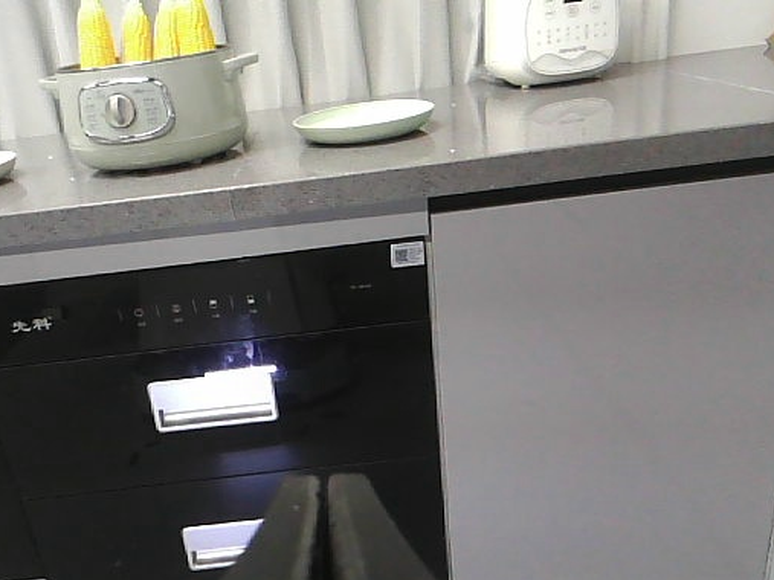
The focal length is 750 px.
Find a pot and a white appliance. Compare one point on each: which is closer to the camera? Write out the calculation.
Pot: pixel (167, 110), depth ≈ 94.3 cm
White appliance: pixel (541, 41), depth ≈ 120.5 cm
Depths: 94.3 < 120.5
Closer to the camera: pot
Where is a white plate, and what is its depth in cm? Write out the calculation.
Location: (394, 125)
Edges: (299, 130), (430, 113)
Apparent size = √((430 − 299)² + (130 − 113)²) = 132 px
Real size ≈ 17.7 cm
Depth = focal length × real size / apparent size = 750 × 17.7 / 132 = 100.6 cm
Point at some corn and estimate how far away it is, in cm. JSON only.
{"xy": [96, 45], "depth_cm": 104.0}
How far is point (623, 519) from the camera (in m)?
1.093
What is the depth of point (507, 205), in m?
0.887
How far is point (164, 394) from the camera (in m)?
1.002
